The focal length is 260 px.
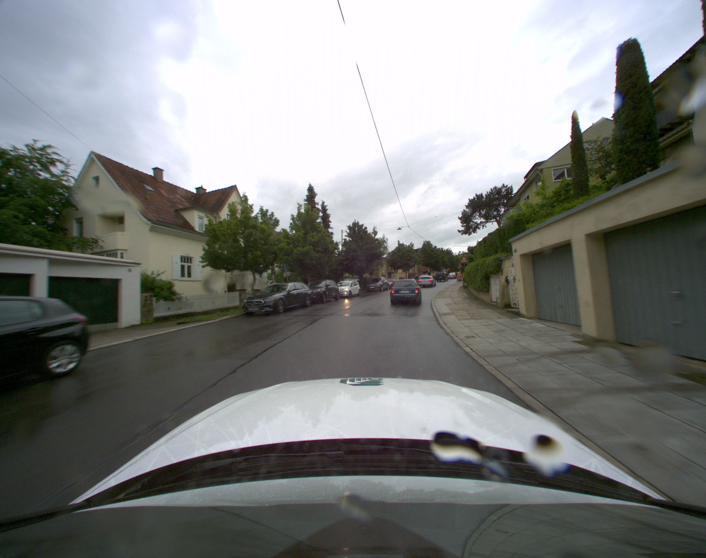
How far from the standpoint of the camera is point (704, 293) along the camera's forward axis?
3731mm

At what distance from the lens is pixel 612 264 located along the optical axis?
5190 mm

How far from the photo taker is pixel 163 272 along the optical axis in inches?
660

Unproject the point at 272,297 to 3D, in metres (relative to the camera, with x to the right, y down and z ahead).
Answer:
(-4.06, 0.96, 12.51)

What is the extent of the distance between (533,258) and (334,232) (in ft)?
88.8

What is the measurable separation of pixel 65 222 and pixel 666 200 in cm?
2919

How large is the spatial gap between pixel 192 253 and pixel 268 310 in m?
10.5

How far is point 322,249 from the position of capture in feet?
71.4

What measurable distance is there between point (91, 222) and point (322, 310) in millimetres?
17591

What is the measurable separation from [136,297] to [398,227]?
25087 millimetres

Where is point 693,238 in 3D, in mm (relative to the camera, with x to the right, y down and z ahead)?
(4822, -548, 3797)

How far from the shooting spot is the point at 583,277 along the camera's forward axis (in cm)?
558

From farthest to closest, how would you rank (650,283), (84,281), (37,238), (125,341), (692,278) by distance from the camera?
(37,238) > (84,281) > (125,341) > (650,283) > (692,278)

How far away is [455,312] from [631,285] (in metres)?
5.64

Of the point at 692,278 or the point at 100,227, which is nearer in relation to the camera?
the point at 692,278

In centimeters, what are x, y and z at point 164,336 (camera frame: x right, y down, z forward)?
(-599, 180, 820)

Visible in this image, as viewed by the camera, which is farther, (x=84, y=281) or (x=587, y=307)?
(x=84, y=281)

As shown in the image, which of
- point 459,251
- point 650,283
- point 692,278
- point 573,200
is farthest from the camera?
point 459,251

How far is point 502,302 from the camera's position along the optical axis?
33.9ft

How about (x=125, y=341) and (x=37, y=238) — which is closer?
(x=125, y=341)

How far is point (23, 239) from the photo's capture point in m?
13.2

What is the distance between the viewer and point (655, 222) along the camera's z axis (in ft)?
14.1

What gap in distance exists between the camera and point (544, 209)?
1977 cm
